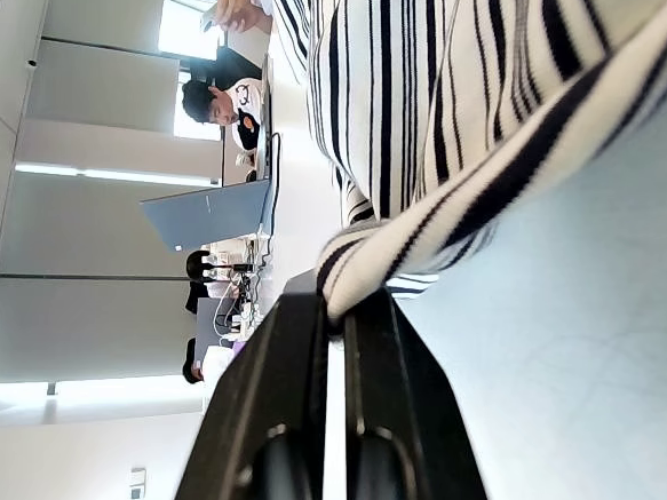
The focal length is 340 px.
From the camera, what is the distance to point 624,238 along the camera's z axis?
0.232 ft

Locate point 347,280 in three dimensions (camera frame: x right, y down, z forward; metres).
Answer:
(0.003, 0.007, 0.072)

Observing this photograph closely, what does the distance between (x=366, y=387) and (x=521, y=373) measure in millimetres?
60

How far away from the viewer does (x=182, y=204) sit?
777 mm

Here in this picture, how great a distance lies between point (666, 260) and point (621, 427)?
36mm

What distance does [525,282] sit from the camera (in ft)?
0.303

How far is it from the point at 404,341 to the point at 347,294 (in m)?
0.016

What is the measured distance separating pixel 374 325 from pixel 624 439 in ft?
0.190

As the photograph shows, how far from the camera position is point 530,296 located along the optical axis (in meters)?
0.091

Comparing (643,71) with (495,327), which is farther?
(495,327)

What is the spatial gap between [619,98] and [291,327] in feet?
0.253

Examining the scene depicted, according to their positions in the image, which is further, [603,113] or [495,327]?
[495,327]

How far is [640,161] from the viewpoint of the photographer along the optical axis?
0.219 ft

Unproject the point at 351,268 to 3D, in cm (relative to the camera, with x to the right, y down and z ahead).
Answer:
(0.4, 0.4, 7.3)

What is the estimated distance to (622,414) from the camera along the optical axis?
69 millimetres

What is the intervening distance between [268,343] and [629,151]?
0.081 m

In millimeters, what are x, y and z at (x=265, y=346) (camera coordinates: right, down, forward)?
(-12, 18, 64)

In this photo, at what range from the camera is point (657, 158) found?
2.56 inches

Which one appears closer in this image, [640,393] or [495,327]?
[640,393]

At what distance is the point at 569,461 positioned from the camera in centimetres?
7.9

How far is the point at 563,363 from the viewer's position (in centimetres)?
8.1
